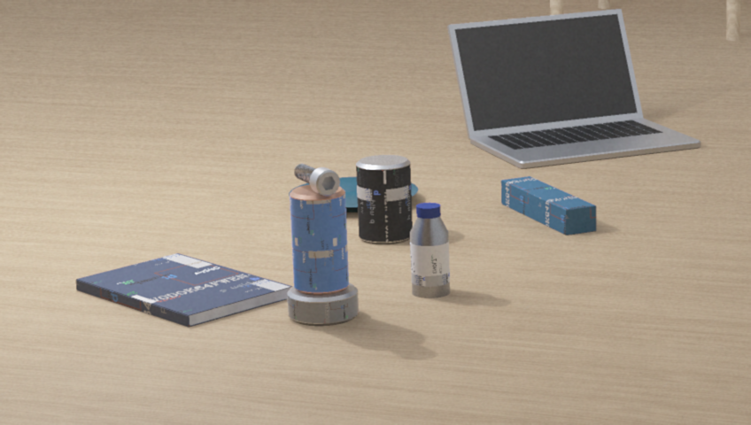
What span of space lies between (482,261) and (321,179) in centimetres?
37.0

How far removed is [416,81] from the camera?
12.848ft

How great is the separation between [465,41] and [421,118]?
234 millimetres

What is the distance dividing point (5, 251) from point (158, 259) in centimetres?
25.9

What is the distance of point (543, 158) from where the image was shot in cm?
318.3

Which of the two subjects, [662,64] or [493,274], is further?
[662,64]

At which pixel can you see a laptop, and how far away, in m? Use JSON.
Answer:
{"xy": [554, 90], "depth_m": 3.420}

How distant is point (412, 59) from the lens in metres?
4.15

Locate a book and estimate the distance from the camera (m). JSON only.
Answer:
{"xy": [183, 289], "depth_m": 2.539}

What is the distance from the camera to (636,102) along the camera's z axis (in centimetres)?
346.0

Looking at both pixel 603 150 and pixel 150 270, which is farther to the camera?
pixel 603 150

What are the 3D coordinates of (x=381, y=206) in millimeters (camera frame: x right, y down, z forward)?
(8, -8, 2751)

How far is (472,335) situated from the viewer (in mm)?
2367

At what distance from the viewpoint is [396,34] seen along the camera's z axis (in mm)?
4461

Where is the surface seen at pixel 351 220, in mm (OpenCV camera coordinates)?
(-35, 11, 2906)

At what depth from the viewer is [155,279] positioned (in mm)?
2590

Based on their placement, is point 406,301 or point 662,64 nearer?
point 406,301

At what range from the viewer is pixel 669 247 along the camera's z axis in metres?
2.70

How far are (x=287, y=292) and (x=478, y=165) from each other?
0.75 meters
